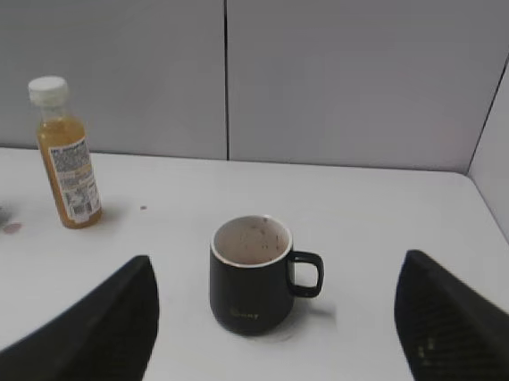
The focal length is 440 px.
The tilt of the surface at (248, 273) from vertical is 12°.
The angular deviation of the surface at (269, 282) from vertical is 7°.
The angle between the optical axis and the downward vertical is 56°.
